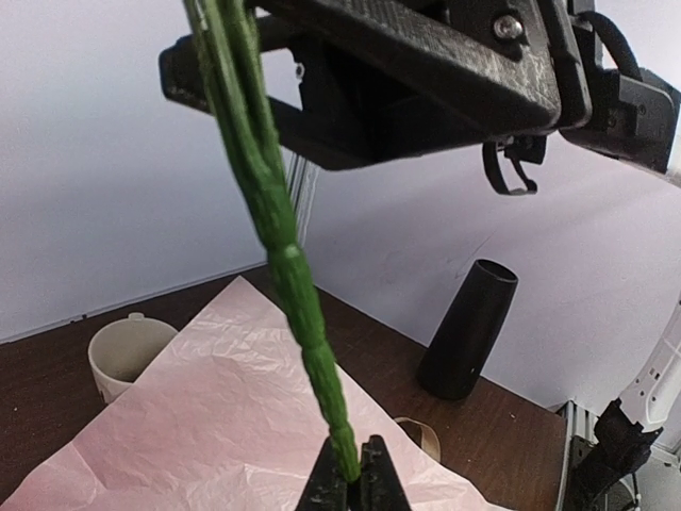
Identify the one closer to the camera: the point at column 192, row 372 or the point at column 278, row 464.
the point at column 192, row 372
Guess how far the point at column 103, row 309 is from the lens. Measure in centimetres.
50.8 cm
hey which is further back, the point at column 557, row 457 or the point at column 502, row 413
the point at column 502, row 413
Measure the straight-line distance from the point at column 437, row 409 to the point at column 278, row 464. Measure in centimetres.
27.5 cm
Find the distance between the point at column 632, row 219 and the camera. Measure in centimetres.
46.0 cm
